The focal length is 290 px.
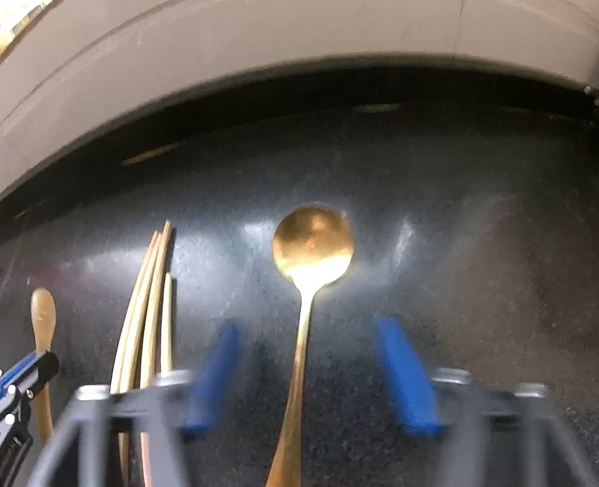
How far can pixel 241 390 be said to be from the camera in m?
0.124

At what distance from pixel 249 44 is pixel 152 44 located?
0.073m

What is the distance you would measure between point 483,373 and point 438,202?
0.101 metres

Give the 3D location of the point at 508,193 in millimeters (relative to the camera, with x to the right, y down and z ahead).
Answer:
(138, -35, 150)

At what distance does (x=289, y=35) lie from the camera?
161mm

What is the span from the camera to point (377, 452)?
100 mm

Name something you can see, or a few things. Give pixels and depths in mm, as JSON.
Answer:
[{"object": "gold spoon", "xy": [307, 272], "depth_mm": 146}]

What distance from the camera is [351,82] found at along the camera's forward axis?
0.601 feet

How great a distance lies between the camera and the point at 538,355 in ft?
0.338

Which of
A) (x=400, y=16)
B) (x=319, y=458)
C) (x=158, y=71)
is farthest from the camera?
(x=158, y=71)

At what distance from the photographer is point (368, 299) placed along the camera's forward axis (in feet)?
0.444

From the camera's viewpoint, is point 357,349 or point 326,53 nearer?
point 357,349

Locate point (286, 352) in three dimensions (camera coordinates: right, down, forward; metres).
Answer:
(-0.006, 0.052, 0.129)

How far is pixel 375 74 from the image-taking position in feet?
0.581

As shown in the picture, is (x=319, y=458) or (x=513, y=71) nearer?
(x=319, y=458)

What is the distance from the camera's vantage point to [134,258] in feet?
0.556

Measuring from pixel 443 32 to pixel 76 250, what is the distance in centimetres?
34.2

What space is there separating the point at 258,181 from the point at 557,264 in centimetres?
20.3
